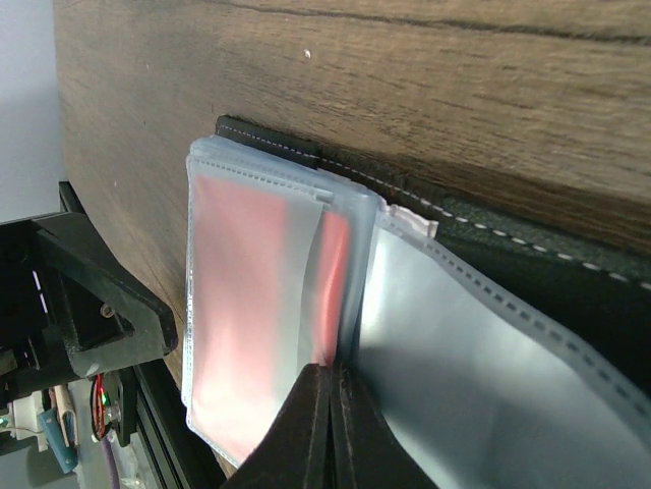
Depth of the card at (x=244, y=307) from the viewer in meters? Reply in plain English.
About 0.106 meters.

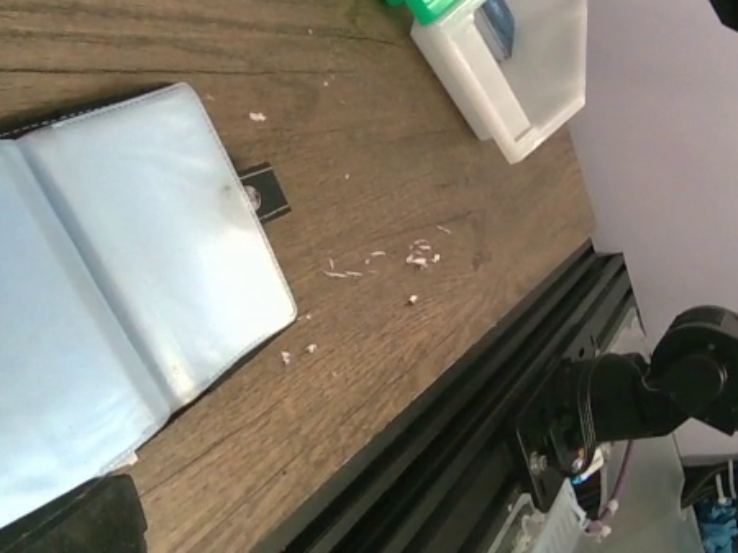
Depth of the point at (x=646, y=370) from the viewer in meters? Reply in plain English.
About 0.428 meters.

